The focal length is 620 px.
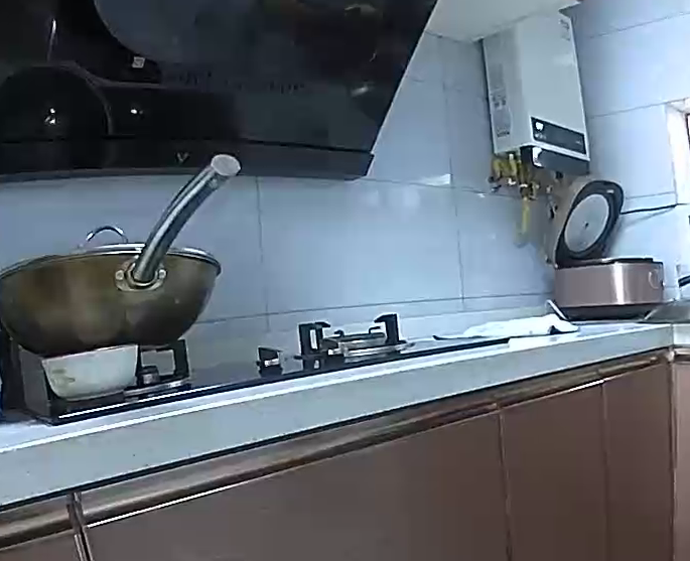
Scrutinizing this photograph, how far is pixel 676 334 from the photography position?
1.175 meters

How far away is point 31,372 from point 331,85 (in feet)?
2.456

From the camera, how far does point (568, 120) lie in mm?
1782

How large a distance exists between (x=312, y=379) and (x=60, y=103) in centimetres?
64.3

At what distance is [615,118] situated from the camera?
1865mm

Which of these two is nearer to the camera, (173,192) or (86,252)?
(86,252)

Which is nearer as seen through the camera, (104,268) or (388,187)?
(104,268)

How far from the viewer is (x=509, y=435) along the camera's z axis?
2.729 feet

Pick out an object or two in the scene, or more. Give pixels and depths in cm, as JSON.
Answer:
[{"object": "wok", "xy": [112, 294], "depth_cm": 68.9}]

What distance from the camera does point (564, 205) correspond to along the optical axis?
1721 millimetres

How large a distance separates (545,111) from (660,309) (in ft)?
2.364

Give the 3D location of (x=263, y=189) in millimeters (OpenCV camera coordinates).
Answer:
(-175, -194, 1301)

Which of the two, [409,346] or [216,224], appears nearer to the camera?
[409,346]

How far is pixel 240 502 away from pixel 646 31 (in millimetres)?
1929

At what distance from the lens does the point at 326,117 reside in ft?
4.101

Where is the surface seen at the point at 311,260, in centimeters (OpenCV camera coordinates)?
(-7.3, -4.5, 135.6)

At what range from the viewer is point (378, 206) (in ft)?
4.878

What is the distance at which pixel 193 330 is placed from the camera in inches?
46.26
